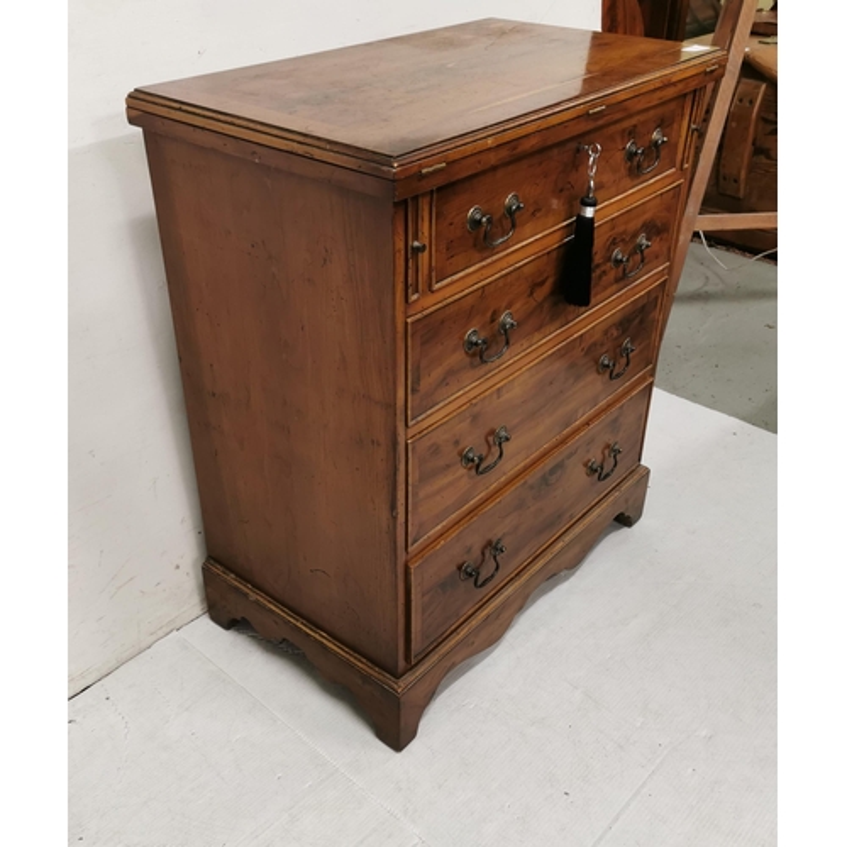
> Could you check which is nearer to the camera, the hinged top lid or the spot at pixel <698, 549>?
the hinged top lid
> Which is further off, the top drawer at <549, 188> or the drawer front at <522, 522>?
the drawer front
> Measure the black tassel at <580, 256> to the top drawer at <549, 188>, straight line.
0.3 feet
> what is the distance from camera to the spot at pixel <705, 649> minus the distance to the spot at pixel <590, 193>
1.0 feet
> In this photo, does the black tassel lie less than 2.3 feet from the point the shot was taken from?
no
> What's the camera depth reading for the spot at pixel <204, 49>?
5.8 feet
> Give me the direct distance from the spot at pixel <705, 649> to the hinged top lid at <422, 90>.
3.1 feet
